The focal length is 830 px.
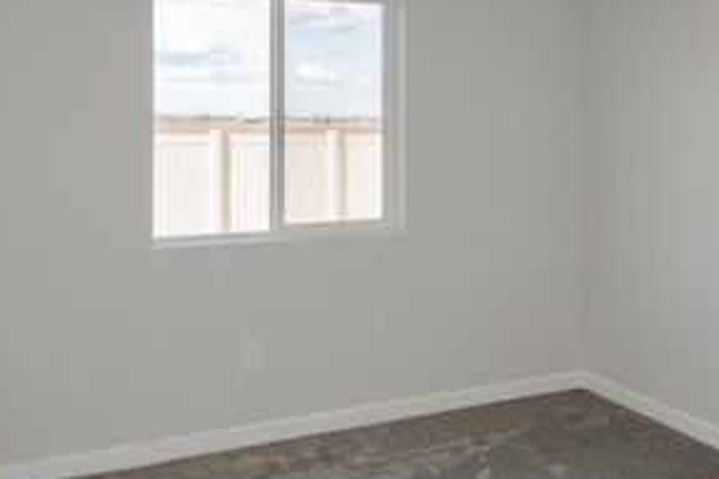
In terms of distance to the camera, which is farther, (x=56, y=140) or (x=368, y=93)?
(x=368, y=93)

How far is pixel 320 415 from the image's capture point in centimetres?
414

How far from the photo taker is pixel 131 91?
3593 millimetres

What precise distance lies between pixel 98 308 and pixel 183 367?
0.46 m

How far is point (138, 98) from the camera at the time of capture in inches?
142

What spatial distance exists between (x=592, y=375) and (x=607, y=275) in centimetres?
59

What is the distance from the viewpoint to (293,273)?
4.02 meters

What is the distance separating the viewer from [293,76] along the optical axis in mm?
4023

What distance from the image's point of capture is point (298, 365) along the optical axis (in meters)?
4.07

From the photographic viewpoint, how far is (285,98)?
4022mm

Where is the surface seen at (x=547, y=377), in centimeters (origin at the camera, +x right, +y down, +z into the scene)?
(105, 75, 466)

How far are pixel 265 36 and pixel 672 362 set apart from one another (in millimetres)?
2552

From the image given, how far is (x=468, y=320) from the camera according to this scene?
444cm

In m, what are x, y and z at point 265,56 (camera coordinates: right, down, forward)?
(-0.45, -0.89, 3.95)

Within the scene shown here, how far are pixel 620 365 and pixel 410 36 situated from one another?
2071 millimetres

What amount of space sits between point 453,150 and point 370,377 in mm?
1218

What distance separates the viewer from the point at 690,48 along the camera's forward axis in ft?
12.4

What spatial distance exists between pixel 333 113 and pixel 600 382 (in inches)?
82.0

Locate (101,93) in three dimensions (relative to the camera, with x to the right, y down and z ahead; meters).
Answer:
(-1.10, -0.63, 3.55)

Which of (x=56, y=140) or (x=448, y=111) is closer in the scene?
(x=56, y=140)
